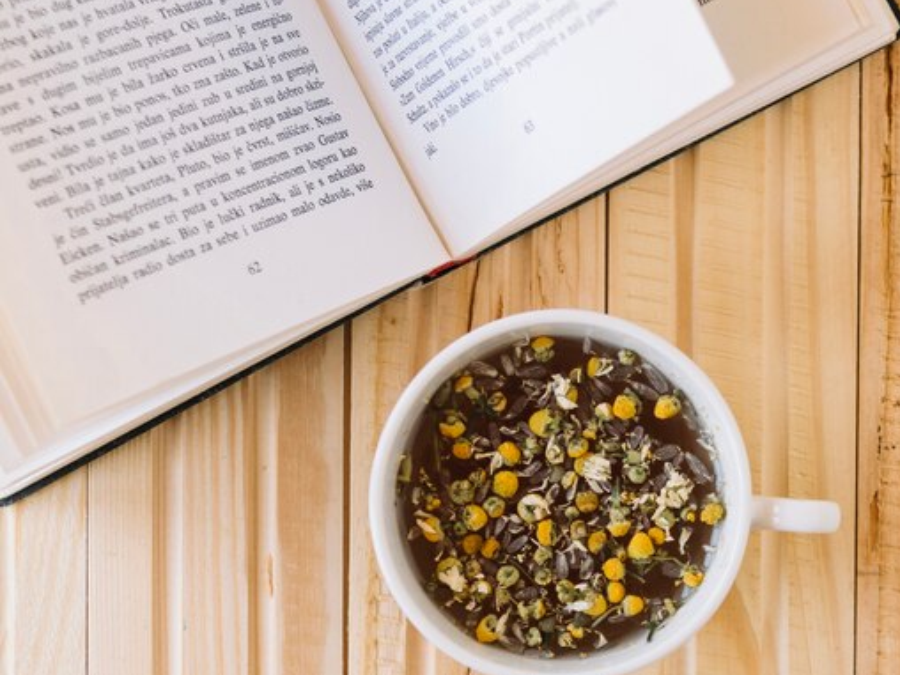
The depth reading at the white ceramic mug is 18.0 inches.
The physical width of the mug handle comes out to 0.3 inches.
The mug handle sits 17.8 inches from the camera.
